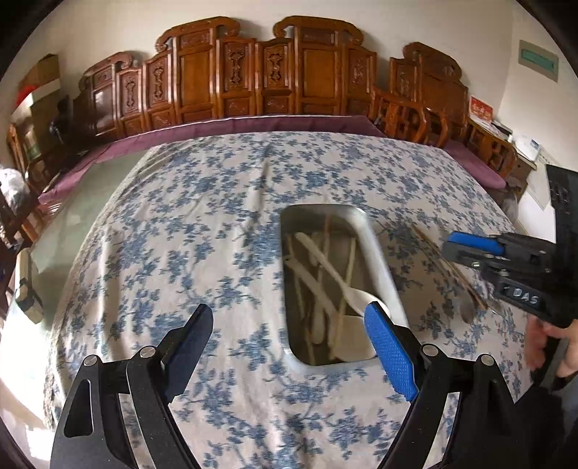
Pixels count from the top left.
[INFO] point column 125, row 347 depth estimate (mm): 200
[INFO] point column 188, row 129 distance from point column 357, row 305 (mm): 1170
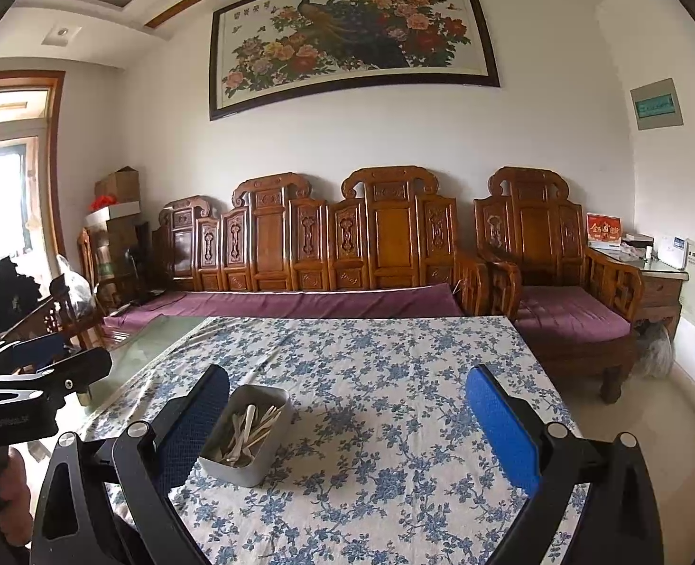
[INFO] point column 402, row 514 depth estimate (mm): 305
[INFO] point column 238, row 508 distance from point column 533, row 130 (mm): 1966
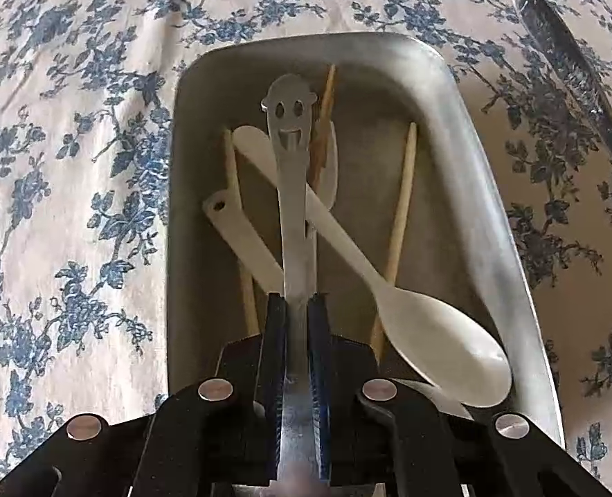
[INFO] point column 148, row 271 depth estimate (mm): 195
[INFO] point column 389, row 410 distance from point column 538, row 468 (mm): 31
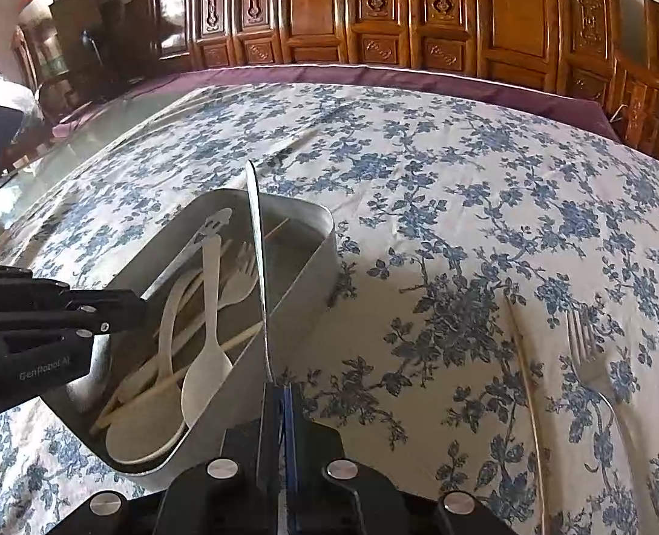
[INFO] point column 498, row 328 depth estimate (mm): 237
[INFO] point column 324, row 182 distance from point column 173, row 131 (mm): 337
